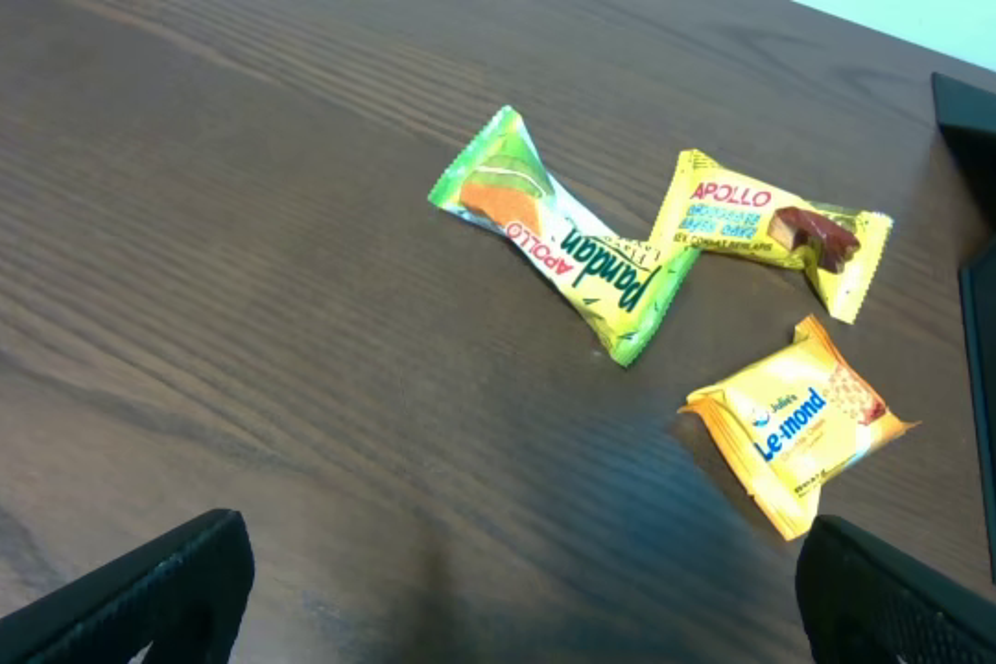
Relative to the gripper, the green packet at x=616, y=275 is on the right.
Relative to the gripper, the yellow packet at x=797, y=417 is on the right.
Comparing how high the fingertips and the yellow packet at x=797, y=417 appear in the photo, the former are lower.
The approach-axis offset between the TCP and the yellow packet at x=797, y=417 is 112 millimeters.
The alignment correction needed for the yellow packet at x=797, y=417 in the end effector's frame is 101 millimeters to the right and 52 millimeters down.
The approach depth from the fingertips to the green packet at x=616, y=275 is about 155 millimeters.
